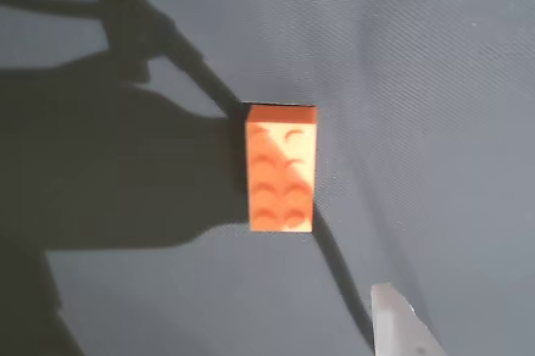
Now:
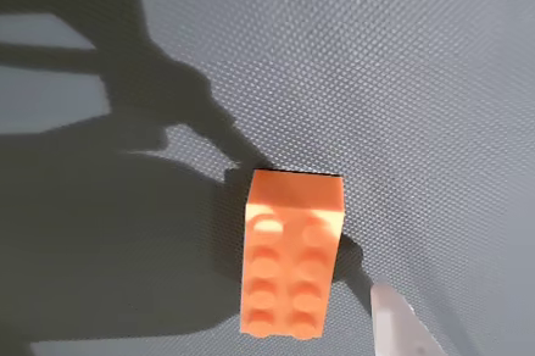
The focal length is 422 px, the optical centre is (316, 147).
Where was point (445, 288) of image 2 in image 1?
[361, 241]
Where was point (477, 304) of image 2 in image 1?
[387, 257]
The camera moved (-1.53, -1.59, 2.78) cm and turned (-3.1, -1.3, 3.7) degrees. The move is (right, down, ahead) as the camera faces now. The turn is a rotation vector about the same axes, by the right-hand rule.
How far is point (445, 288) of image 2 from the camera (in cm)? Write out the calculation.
Match in image 1: (361, 241)
Lens distortion: small
With the camera's turn undone = (361, 241) rotated by (3.1, 1.3, -3.7) degrees = (375, 214)
Disparity in y = 214 - 288 = -74 px
Pixels from centre = 214 - 147 = 67 px
Depth = (focal length * move down - pixels from centre * move ahead) / disparity = (422 * (-1.59) - 67 * 2.78) / (-74) = (-670.98 - 186.26) / (-74) = -857.24 / (-74) = 11.6 cm
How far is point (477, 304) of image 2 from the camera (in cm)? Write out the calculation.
Match in image 1: (387, 257)
Lens distortion: small
With the camera's turn undone = (387, 257) rotated by (3.1, 1.3, -3.7) degrees = (402, 228)
Disparity in y = 228 - 304 = -76 px
Pixels from centre = 228 - 147 = 81 px
Depth = (focal length * move down - pixels from centre * move ahead) / disparity = (422 * (-1.59) - 81 * 2.78) / (-76) = (-670.98 - 225.18) / (-76) = -896.16 / (-76) = 11.8 cm
